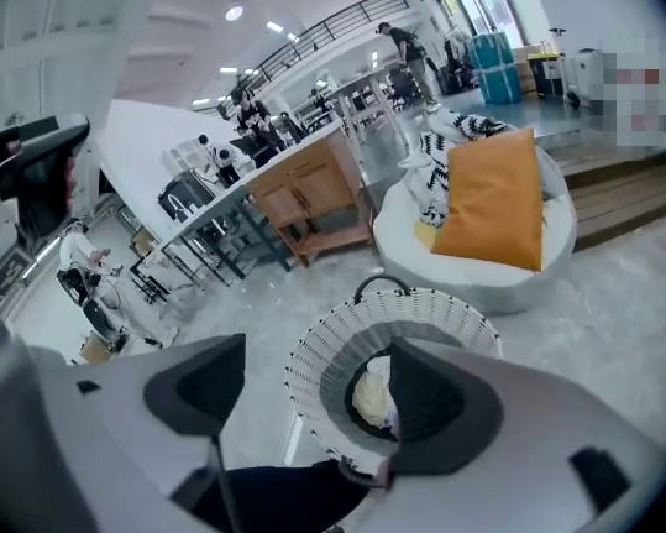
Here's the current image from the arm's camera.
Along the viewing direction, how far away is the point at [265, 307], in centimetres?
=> Looks like 138 centimetres.
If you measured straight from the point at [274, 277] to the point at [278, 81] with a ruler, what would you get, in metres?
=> Roughly 7.49 metres.
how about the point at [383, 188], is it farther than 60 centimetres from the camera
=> yes
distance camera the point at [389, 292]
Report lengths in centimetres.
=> Around 46 centimetres.
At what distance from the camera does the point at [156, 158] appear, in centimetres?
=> The point at [156, 158] sits about 238 centimetres away.
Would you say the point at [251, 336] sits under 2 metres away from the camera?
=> yes
